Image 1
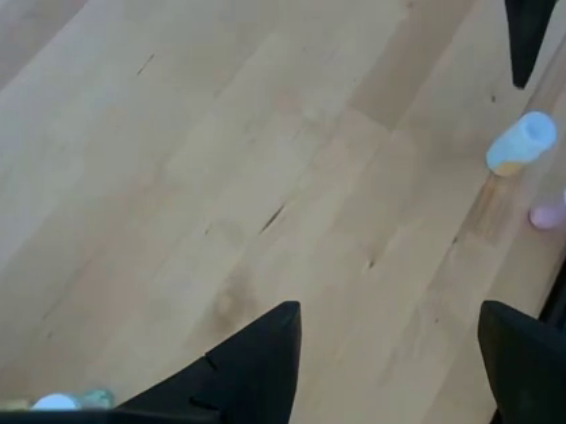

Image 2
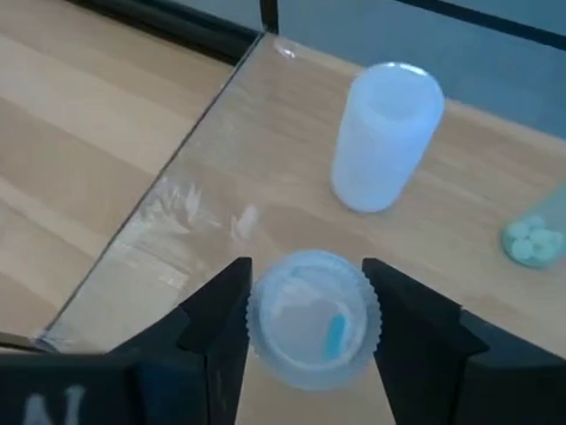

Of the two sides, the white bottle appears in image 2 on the right.
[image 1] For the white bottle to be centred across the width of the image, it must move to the left.
